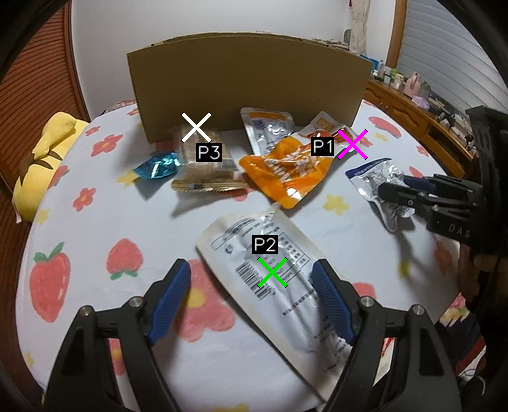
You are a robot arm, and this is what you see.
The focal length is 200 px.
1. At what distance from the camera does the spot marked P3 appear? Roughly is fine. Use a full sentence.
The spot marked P3 sits 184 mm from the camera.
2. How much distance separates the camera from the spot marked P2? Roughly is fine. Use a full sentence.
In this image, the depth of the spot marked P2 is roughly 113 mm.
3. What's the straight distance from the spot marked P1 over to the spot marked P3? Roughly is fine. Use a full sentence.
The segment joining the spot marked P1 and the spot marked P3 has a length of 186 mm.
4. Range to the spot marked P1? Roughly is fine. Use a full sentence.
The spot marked P1 has a depth from the camera of 212 mm.
